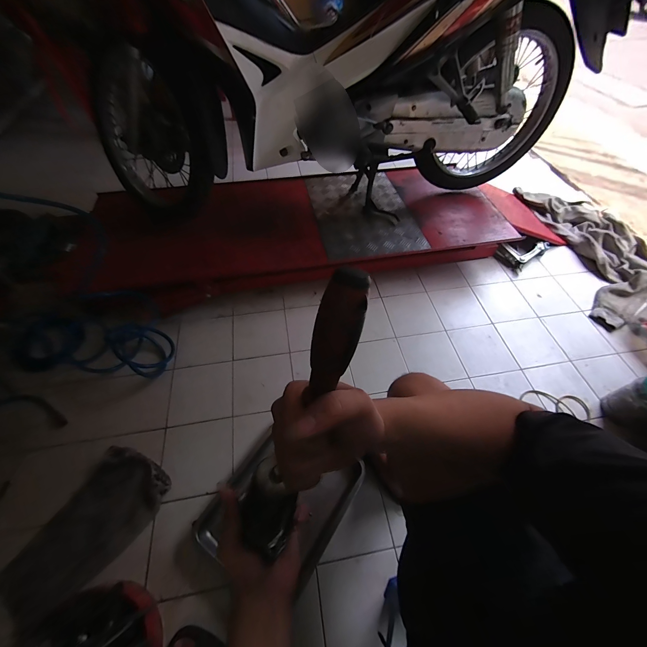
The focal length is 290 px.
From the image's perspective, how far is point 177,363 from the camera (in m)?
0.987

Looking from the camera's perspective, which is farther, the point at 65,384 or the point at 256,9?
the point at 65,384

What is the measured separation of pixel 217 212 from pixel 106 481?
919mm

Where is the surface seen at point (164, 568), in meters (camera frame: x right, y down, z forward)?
(-0.371, 0.572, 0.676)

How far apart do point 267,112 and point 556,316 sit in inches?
49.90

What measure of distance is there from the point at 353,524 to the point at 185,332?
0.812 m

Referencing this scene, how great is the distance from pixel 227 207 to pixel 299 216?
0.953ft

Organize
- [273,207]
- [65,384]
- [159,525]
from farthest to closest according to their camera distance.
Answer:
[273,207], [65,384], [159,525]

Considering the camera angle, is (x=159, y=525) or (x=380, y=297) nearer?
(x=159, y=525)

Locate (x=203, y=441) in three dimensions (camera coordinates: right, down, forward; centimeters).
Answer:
(-35.3, 34.8, 85.3)

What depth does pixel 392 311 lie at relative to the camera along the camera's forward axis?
3.710 ft

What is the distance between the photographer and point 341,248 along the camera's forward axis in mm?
1047

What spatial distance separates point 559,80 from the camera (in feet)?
3.297

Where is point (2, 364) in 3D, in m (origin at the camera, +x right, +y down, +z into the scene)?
(-1.028, 0.132, 0.925)

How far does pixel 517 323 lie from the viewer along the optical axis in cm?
111.0

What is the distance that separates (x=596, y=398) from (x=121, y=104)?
1.913m

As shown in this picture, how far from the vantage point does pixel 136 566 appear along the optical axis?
0.668 meters

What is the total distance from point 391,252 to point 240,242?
594 millimetres

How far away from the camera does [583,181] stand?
1.751m

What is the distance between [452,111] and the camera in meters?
0.936

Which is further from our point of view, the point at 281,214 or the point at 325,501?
the point at 281,214

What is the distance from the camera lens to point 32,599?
2.009 feet

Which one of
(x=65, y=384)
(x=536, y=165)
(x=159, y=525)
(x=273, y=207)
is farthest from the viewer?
(x=536, y=165)
